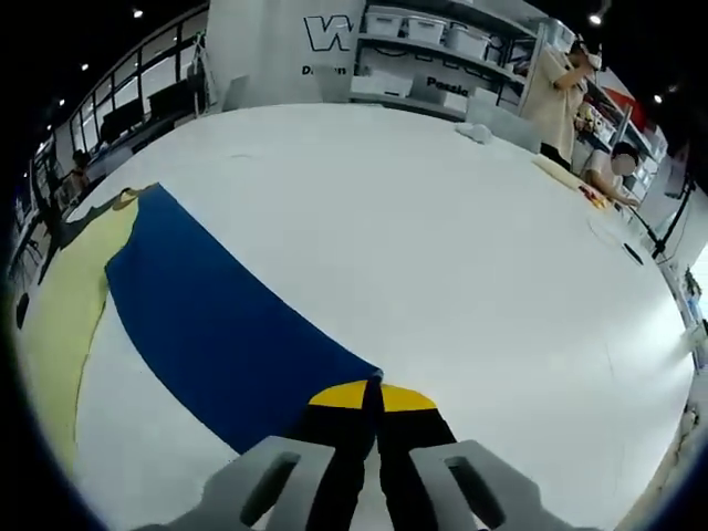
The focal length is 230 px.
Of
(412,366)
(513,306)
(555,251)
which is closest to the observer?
(412,366)

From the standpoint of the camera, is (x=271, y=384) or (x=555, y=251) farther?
(x=555, y=251)

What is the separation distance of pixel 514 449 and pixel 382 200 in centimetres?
26.4

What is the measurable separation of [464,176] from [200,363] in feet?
1.369

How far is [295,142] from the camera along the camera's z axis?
0.368 meters

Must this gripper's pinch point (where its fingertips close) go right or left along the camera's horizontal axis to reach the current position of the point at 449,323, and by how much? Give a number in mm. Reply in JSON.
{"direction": "right", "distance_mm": 48}

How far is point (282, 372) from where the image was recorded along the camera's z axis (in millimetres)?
120

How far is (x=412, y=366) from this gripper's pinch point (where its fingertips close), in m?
0.018

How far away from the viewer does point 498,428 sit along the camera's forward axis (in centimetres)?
10.9

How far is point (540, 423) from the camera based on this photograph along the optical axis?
4.26 inches

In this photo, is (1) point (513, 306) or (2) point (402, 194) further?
(2) point (402, 194)

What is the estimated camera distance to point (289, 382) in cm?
11.7

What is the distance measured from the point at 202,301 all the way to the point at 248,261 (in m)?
0.052

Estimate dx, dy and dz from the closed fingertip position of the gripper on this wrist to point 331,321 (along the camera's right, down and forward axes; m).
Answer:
(-0.035, -0.026, 0.023)

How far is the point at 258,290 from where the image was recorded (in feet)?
0.502

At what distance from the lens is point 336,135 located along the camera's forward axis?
0.409 metres

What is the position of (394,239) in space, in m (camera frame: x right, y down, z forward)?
(0.025, -0.034, 0.210)

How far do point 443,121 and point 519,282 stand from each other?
82.2cm

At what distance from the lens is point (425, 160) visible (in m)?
0.359

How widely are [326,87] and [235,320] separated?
5.183ft

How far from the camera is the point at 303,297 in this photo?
0.524 feet

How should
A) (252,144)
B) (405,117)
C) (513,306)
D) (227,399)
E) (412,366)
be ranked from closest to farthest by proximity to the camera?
(227,399) < (412,366) < (513,306) < (252,144) < (405,117)

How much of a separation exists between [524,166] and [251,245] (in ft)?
2.375

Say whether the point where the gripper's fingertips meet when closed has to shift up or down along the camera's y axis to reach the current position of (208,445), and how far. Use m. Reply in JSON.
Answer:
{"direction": "down", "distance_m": 0.042}

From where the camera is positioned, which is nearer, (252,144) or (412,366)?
(412,366)

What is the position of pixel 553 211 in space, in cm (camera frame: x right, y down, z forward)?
(36.6, -12.7, 33.7)

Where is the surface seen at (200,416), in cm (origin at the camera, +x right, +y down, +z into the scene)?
(-9.8, 8.2, 9.2)
